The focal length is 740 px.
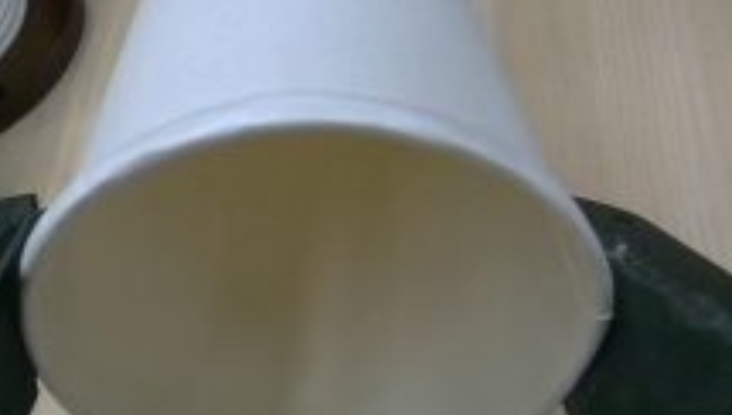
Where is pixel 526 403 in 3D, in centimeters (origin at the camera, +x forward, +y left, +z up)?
(8.6, -1.7, -2.2)

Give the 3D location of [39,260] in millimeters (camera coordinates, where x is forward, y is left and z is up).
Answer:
(68, 32, -5)

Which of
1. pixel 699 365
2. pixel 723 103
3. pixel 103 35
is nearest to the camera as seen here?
pixel 699 365

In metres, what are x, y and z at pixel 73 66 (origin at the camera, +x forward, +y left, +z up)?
(0.277, 0.116, 0.056)

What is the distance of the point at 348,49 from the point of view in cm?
6.9

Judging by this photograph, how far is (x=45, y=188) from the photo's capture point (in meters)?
0.249

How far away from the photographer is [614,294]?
3.19 inches

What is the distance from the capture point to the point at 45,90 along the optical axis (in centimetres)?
27.0

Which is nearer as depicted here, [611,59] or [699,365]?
[699,365]

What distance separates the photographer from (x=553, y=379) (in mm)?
85

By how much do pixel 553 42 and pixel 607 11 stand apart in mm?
19

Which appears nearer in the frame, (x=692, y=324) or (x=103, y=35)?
(x=692, y=324)

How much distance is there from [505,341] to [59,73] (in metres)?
0.244

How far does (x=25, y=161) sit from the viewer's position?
0.257 meters

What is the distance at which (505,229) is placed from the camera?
7.2 cm

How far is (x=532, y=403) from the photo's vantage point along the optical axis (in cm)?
8.7

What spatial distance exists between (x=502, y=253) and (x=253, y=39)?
0.102 ft

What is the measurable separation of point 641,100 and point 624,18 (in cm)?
3.1

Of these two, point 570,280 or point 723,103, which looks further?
point 723,103

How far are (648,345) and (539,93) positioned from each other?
0.166 metres

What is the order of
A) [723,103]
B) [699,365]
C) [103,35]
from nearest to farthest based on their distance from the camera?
[699,365], [723,103], [103,35]

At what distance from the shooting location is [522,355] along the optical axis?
0.082m

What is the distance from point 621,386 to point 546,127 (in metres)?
0.155
